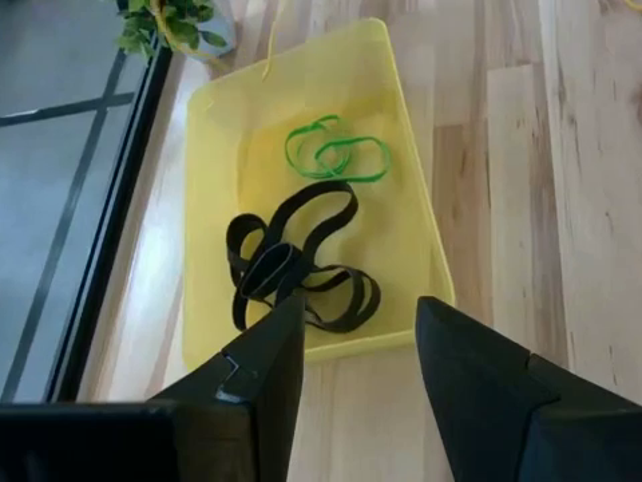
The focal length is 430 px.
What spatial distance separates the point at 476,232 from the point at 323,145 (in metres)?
0.161

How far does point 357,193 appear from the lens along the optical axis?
36.9 cm

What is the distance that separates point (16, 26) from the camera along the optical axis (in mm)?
2800

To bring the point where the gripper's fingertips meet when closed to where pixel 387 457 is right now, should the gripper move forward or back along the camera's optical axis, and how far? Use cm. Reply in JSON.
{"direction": "forward", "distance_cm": 18.1}

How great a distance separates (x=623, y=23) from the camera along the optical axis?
0.334 m

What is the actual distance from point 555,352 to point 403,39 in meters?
0.308

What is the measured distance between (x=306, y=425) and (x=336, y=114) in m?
0.270

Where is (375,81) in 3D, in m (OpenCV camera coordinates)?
(0.050, -0.146, 0.395)

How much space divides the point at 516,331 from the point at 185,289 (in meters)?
0.241

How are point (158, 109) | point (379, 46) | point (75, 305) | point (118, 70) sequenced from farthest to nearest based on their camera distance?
point (118, 70), point (158, 109), point (75, 305), point (379, 46)

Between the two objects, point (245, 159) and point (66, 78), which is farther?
point (66, 78)

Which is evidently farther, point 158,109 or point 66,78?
point 66,78

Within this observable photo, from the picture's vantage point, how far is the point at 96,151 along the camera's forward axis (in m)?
2.026

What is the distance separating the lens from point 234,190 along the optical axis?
0.418 meters

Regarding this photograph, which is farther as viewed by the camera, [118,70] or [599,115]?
[118,70]

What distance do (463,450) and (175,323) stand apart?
357 mm

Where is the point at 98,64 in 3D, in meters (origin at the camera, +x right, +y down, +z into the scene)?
(-1.171, -0.925, 2.292)

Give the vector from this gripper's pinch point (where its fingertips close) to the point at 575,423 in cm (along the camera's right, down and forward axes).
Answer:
(1.8, 0.1, -5.9)

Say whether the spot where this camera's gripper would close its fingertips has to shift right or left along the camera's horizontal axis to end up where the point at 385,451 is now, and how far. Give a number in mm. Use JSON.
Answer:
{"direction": "right", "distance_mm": 32}

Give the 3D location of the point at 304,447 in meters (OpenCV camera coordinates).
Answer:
(-0.012, 0.151, 0.313)

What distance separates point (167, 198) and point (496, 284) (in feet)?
1.083

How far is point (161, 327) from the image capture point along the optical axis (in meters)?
0.400

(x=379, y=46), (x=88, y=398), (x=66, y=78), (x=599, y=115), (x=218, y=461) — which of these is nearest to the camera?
(x=218, y=461)

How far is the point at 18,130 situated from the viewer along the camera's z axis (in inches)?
92.71

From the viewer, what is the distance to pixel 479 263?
311mm

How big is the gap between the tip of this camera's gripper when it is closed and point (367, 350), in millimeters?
215

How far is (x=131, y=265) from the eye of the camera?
0.439 meters
